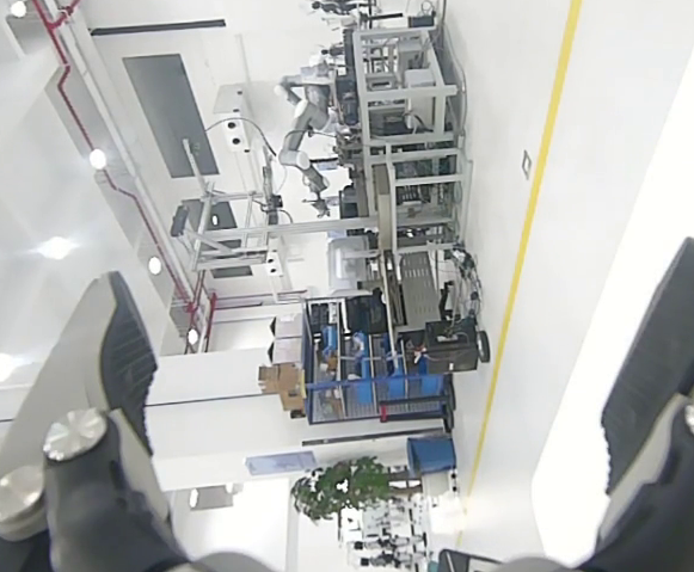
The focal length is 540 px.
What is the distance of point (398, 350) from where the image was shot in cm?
498.7

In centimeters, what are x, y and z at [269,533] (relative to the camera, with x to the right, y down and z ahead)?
(-94.2, 307.6, 713.3)

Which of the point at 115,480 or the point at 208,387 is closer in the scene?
the point at 115,480

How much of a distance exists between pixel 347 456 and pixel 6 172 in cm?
455.0

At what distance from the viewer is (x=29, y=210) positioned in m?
5.201

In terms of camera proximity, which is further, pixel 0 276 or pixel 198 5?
pixel 198 5

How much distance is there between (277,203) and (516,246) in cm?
245.6

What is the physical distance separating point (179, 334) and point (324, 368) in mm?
2541

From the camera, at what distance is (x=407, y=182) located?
13.790ft

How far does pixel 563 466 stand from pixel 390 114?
400.6 cm

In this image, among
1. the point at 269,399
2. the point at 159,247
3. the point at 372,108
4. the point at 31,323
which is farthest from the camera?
the point at 159,247

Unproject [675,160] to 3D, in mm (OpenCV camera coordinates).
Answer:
(234, -90, 353)

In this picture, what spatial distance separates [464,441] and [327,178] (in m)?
3.017

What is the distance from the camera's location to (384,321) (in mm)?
5485

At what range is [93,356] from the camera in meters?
0.099

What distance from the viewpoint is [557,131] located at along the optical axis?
226.6 centimetres

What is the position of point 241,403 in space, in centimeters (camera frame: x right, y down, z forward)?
(-116.2, 128.6, 630.2)

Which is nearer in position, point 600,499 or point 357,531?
point 600,499

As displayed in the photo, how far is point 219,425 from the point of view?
244.89 inches

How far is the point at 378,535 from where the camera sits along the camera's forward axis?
6727 mm

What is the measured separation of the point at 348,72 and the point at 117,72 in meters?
3.313

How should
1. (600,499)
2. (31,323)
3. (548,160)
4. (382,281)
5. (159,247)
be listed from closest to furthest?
(600,499) < (548,160) < (382,281) < (31,323) < (159,247)

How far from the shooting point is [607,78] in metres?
1.741
